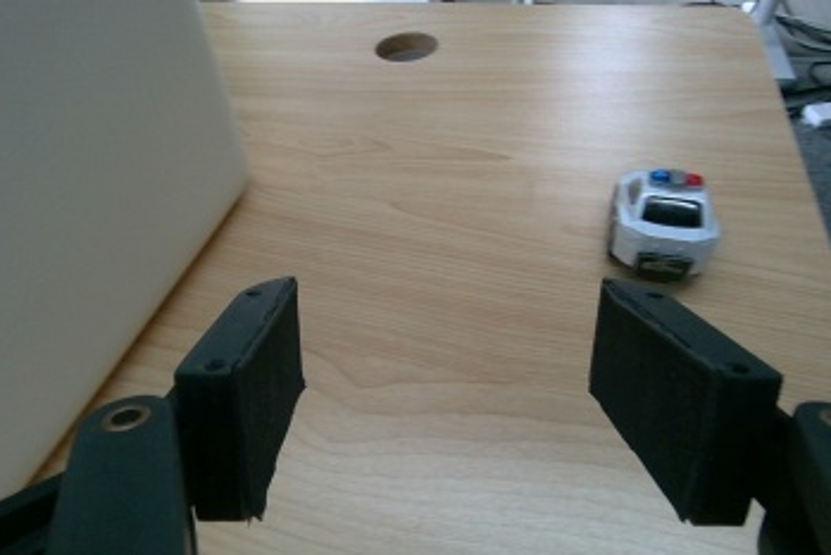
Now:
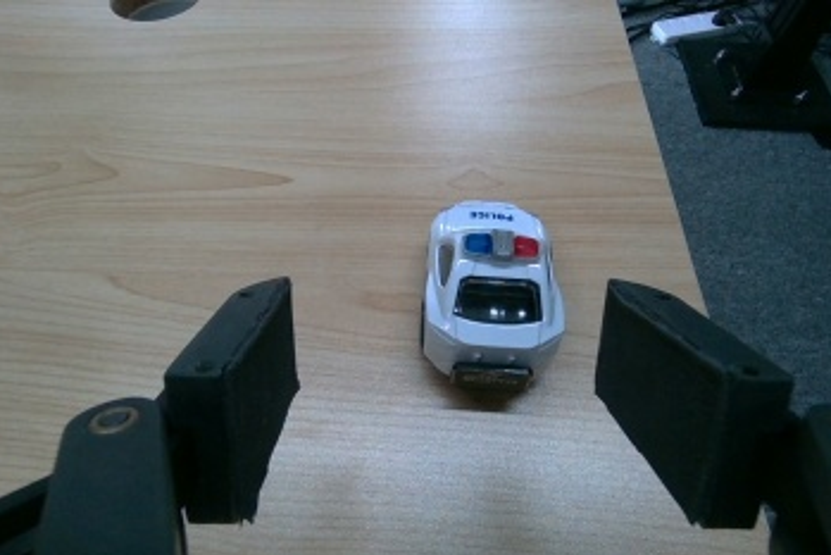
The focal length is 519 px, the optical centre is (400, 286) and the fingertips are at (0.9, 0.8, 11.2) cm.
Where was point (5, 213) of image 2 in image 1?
[320, 165]
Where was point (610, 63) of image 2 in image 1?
[758, 97]
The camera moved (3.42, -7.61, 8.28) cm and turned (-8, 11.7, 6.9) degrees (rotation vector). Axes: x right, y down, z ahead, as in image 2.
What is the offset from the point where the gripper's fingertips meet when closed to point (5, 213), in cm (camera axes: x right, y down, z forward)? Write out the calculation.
Same point in image 1: (320, 165)
Lens distortion: small
Corrected for the turn = (320, 165) rotated by (8, -11.7, -6.9) degrees = (180, 94)
Parallax in x = 180 - 5 = 175 px
Pixels from centre = 180 - 400 = -220 px
Depth = (focal length * move right - pixels from centre * move ahead) / parallax = (519 * 3.42 - (-220) * 8.28) / 175 = (1774.98 - (-1821.6)) / 175 = 3596.58 / 175 = 20.6 cm
Right of the camera: about -15.9 cm
Down from the camera: about -2.9 cm
From the fingertips = (right, down, depth) - fingertips = (-15.9, -2.9, 20.6) - (0.9, 0.8, 11.2) = (-16.8, -3.7, 9.4) cm
Between the fingers? no
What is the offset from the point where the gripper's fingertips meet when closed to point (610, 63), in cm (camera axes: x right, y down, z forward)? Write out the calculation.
Same point in image 1: (758, 97)
Lens distortion: small
Corrected for the turn = (758, 97) rotated by (8, -11.7, -6.9) degrees = (609, 1)
Parallax in y = 1 - 63 = -62 px
Pixels from centre = 1 - 286 = -285 px
Depth = (focal length * move down - pixels from centre * move ahead) / parallax = (519 * (-7.61) - (-285) * 8.28) / (-62) = (-3949.59 - (-2359.8)) / (-62) = -1589.79 / (-62) = 25.6 cm
Right of the camera: about 10.5 cm
Down from the camera: about -11.1 cm
From the fingertips = (right, down, depth) - fingertips = (10.5, -11.1, 25.6) - (0.9, 0.8, 11.2) = (9.6, -11.9, 14.4) cm
Between the fingers? no
